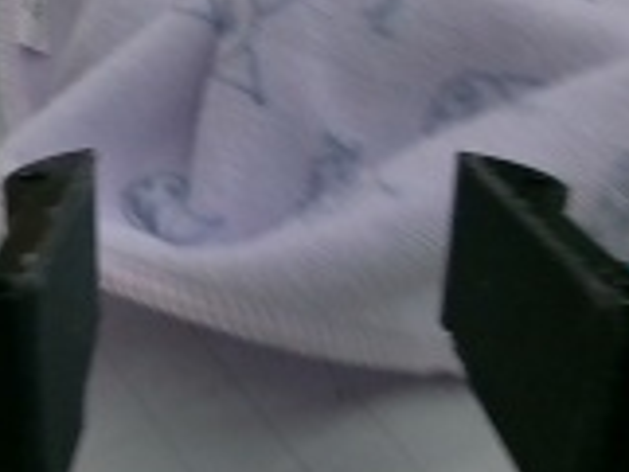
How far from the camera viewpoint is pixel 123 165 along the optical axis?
17.8cm

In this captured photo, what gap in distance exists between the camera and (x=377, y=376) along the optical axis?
19.3 cm

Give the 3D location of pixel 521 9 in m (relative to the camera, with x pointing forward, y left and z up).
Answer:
(0.189, -0.044, 0.050)

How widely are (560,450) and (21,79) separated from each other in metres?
0.164

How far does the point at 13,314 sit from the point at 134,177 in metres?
0.111

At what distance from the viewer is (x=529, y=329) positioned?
89mm

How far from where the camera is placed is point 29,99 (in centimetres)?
20.3

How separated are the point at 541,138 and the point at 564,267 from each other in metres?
0.104

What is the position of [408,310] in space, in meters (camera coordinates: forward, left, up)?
(0.171, -0.018, -0.014)

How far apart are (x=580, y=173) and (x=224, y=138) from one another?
7.4cm

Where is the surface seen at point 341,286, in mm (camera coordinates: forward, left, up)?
(165, -5, -9)

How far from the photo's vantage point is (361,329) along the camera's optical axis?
0.558ft

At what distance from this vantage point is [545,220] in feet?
0.296

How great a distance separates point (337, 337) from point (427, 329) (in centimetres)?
1.8

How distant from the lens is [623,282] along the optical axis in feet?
0.259

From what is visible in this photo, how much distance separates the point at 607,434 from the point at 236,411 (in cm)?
11.0

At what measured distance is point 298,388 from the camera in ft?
0.610

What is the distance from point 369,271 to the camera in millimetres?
166
